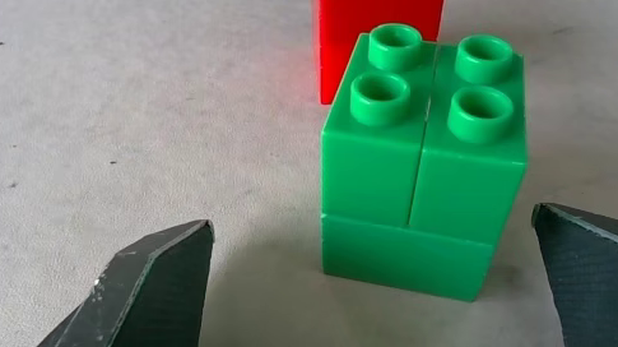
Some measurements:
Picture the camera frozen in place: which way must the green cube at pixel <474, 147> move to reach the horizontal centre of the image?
left
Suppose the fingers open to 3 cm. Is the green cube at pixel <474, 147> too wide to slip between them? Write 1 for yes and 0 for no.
0
